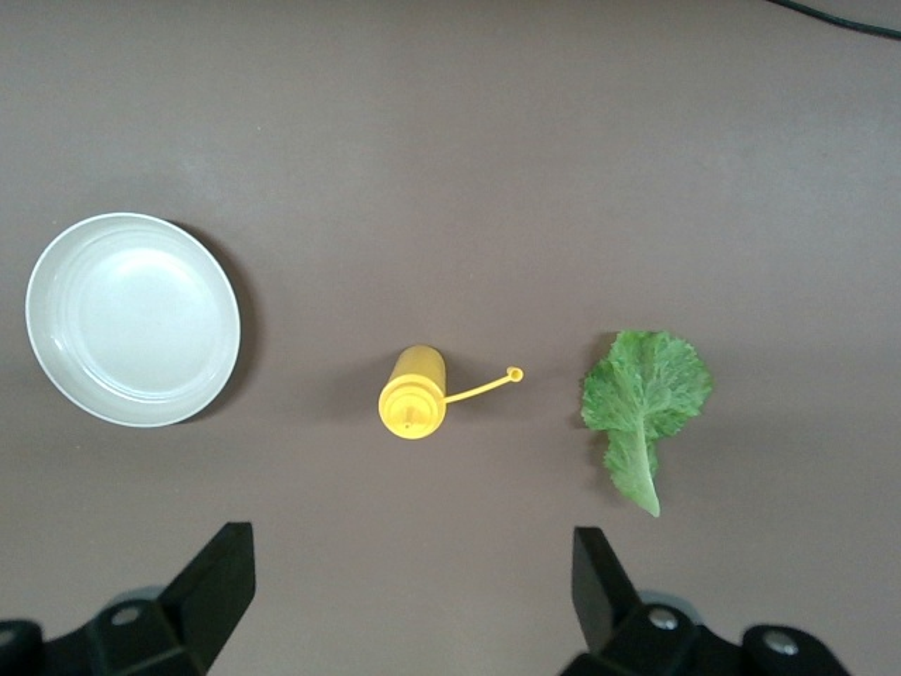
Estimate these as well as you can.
Asked to hand over the right-hand one of the two as seen in the picture, which would you give, the yellow squeeze bottle @ (414, 402) or the green lettuce leaf?
the green lettuce leaf

Would a sideways shift to the camera's left take the gripper toward or away from the green lettuce leaf?
away from

